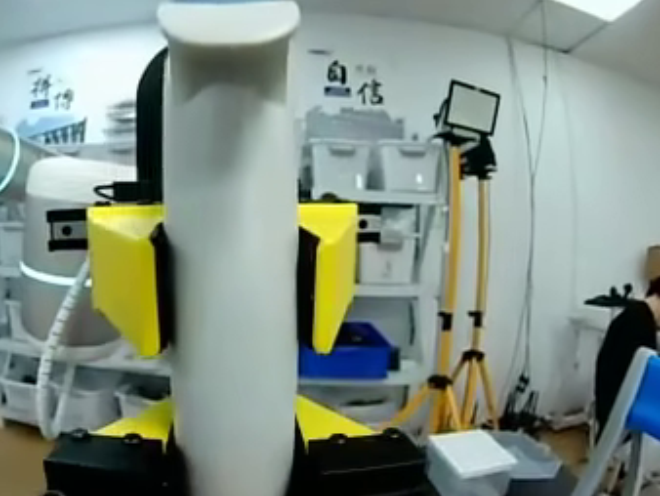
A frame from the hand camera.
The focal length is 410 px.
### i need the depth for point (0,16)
Around 5.8 feet.

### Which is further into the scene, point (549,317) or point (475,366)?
Point (549,317).

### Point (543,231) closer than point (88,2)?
Nope.

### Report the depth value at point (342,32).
Around 7.8 feet.

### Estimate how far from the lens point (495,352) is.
Around 8.0 feet.

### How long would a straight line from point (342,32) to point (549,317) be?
Around 7.5 feet.

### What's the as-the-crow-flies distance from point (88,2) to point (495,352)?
Around 11.2 feet.

